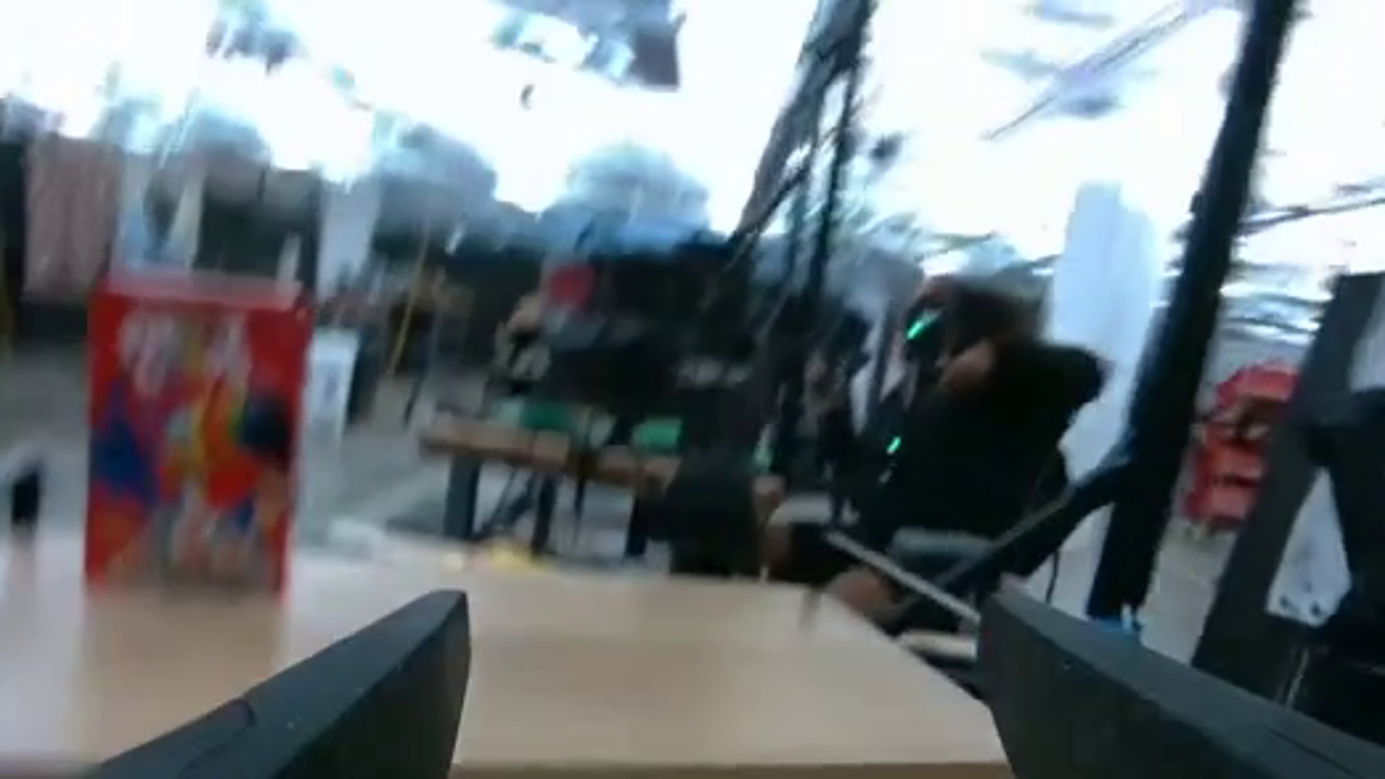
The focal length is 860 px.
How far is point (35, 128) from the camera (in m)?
3.400
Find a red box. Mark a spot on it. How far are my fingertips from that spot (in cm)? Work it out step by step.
Where the fingertips would meet: pixel (736, 633), depth ≈ 11.0 cm
Red box: pixel (194, 335), depth ≈ 31.3 cm
Forward = object depth - fingertip depth = 31.3 - 11.0 = 20.3 cm
Right of the fingertips ≈ -18.0 cm
Down from the fingertips ≈ -7.3 cm
Distance = √(forward² + right² + down²) = √(20.3² + (-18.0)² + (-7.3)²) = 28.1 cm
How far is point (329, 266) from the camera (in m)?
3.717
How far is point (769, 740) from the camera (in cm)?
29.9
